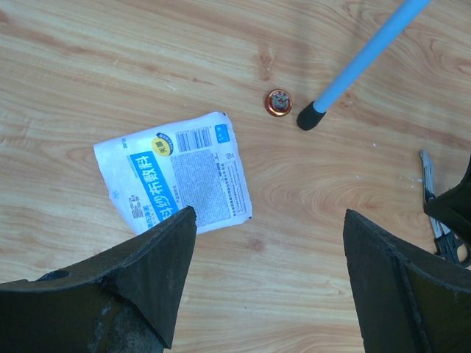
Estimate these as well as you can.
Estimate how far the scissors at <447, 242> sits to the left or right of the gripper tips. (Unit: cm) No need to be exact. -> 20 right
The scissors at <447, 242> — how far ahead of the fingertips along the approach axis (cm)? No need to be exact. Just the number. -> 9
